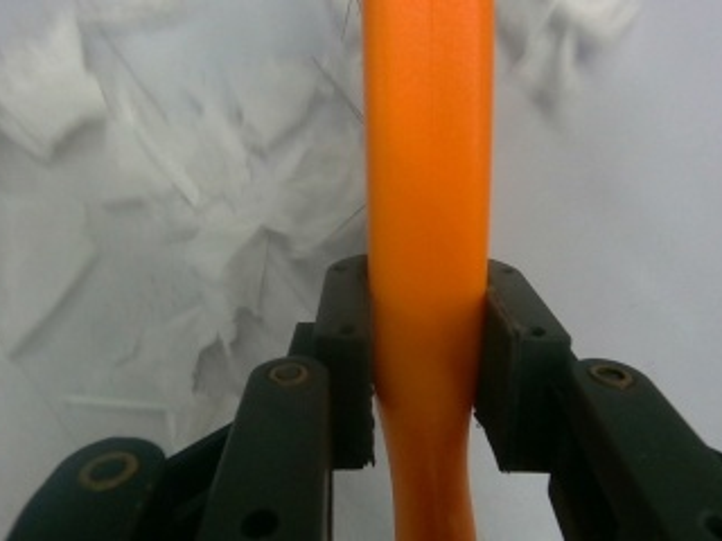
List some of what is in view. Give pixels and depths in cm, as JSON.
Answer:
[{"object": "orange handle", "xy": [429, 170], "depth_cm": 8.3}, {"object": "scraps", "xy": [127, 204], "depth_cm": 17.5}]

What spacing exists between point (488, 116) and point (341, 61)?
0.116m

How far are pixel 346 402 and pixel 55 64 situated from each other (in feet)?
0.557

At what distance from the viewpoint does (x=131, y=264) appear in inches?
6.92

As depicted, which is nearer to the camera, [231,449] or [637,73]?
[231,449]

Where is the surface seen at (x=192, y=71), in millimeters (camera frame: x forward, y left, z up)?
(185, 63, 75)

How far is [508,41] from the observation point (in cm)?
18.5

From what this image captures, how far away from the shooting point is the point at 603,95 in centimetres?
18.3

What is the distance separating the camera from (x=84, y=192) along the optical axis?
0.177 metres

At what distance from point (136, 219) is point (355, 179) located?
0.079m

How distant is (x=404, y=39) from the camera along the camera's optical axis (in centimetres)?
7.8

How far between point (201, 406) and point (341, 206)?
0.085 metres

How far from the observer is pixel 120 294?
0.572 feet

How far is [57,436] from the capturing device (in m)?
0.170

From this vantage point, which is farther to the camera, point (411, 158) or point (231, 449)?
point (411, 158)

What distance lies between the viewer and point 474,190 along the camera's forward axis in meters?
0.084

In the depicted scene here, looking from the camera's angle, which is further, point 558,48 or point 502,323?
point 558,48

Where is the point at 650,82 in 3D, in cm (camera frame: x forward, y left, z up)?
(18.4, -11.2, 7.3)
